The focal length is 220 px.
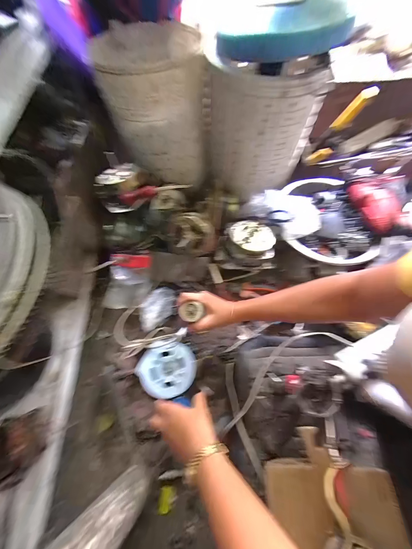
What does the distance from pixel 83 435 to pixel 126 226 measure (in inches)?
20.32

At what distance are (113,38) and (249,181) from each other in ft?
1.566

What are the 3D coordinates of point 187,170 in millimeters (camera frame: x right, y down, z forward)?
(-57, -324, 674)

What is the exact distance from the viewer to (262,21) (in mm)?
474

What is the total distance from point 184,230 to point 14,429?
49.0 centimetres

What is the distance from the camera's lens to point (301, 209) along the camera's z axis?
61.3cm

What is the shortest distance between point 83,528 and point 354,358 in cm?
52.5

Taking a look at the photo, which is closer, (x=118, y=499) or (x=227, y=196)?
(x=118, y=499)

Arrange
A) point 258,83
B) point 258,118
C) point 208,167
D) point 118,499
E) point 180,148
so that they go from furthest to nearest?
point 208,167, point 180,148, point 258,118, point 258,83, point 118,499

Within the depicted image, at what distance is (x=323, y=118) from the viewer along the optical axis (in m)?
0.703

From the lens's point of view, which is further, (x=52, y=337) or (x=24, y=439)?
(x=52, y=337)

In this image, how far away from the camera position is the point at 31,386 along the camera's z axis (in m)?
0.458

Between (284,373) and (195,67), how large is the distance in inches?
28.22

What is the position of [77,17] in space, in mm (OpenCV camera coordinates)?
(-322, -643, 539)

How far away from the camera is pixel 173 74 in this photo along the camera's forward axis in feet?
1.509

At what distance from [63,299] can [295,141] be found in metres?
0.722

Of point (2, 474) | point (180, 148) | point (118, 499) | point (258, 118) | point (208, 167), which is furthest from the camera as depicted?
point (208, 167)

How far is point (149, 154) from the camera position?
598 millimetres

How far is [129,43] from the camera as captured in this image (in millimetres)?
544

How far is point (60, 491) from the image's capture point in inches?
16.96

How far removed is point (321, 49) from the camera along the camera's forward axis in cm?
43.9

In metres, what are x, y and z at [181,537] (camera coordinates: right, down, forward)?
(-0.047, 0.497, 0.408)

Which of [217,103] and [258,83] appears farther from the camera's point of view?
[217,103]
